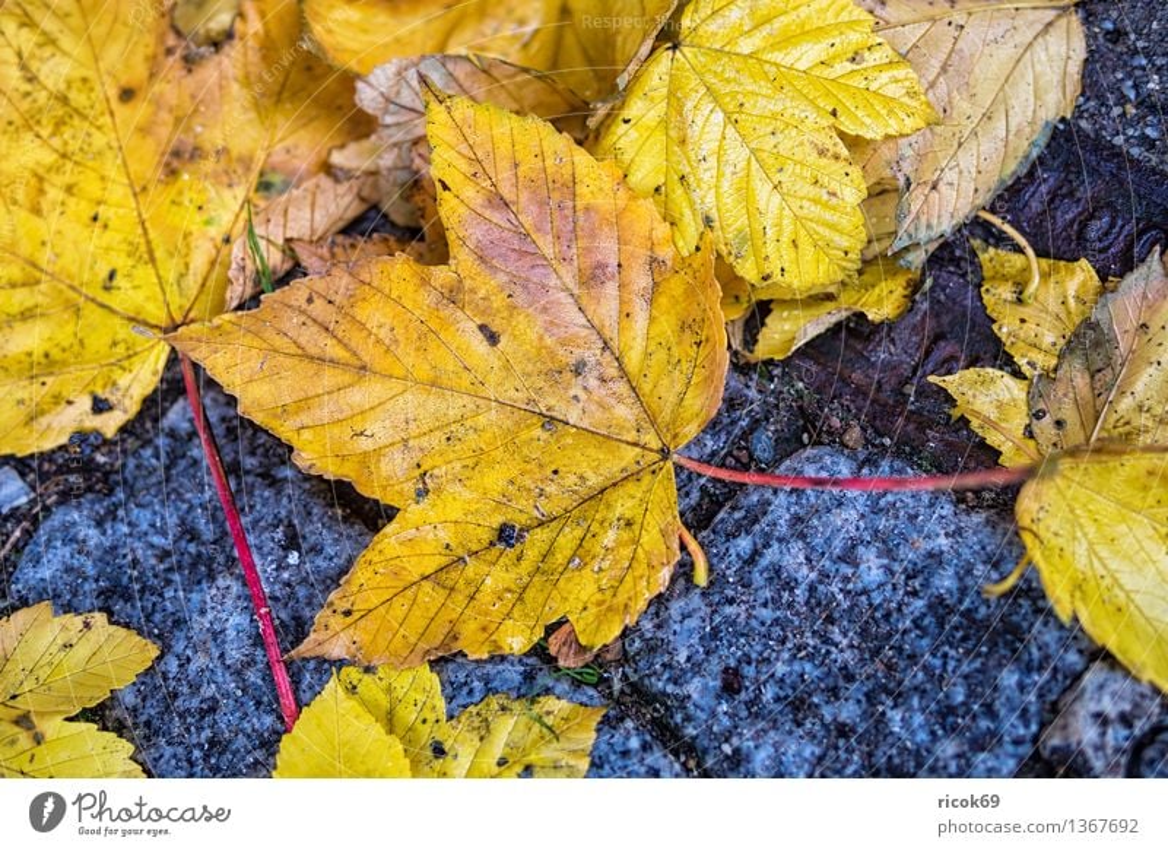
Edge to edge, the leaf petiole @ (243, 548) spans 0.1 inches.
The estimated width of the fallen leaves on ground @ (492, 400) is 4.2 inches.
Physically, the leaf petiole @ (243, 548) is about 3.3 inches in length.
